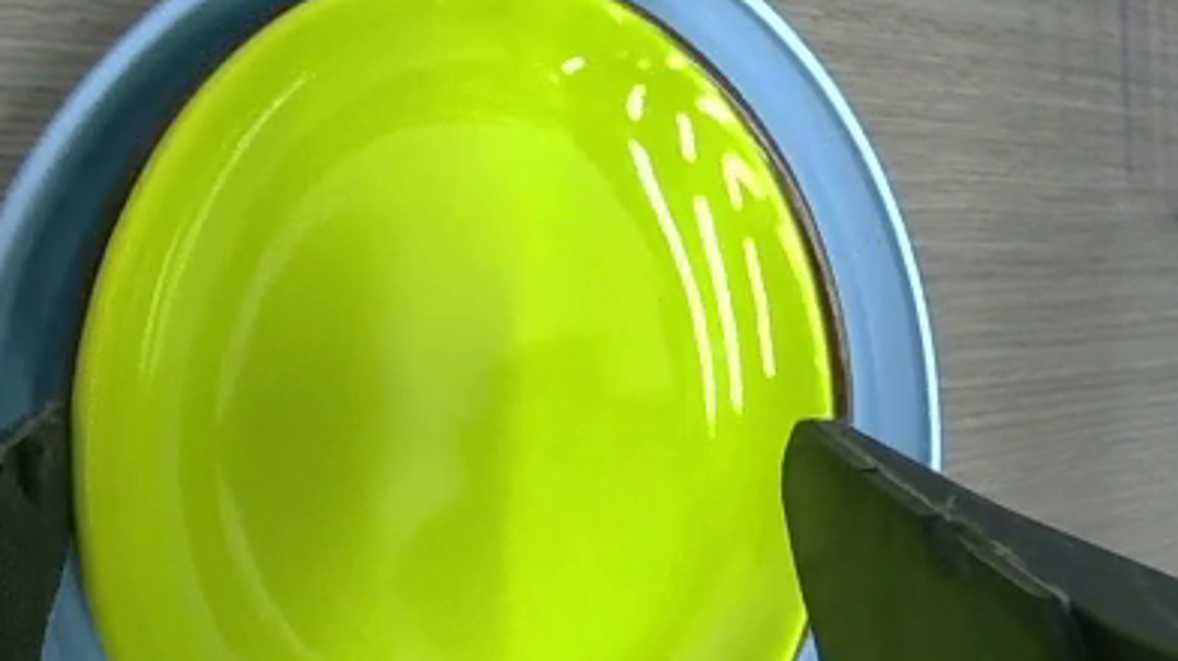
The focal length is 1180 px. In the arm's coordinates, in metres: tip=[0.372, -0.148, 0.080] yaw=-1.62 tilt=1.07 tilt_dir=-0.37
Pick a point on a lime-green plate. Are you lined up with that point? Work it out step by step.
Lime-green plate: at (455, 353)
Where the gripper would land if lowered vertically: (314, 439)
Gap right in the picture ~ 0.025 m
Gap up in the picture ~ 0.014 m
Picture right, in the arm's axes = (cos(yaw), sin(yaw)) = (cos(-1.62), sin(-1.62)) = (-0.049, -0.999)
Picture up, in the arm's axes = (-sin(yaw), cos(yaw)) = (0.999, -0.049)
Move = gap right * picture right + gap up * picture up = 0.025 * (-0.049, -0.999) + 0.014 * (0.999, -0.049) = (0.013, -0.026) m
New position = tip + move = (0.372, -0.148) + (0.013, -0.026) = (0.385, -0.174) m
Distance to move = sqrt(0.013**2 + (-0.026)**2) = 0.029 m
Lined up (within 0.02 m)? 0.029 >= 0.02, so no
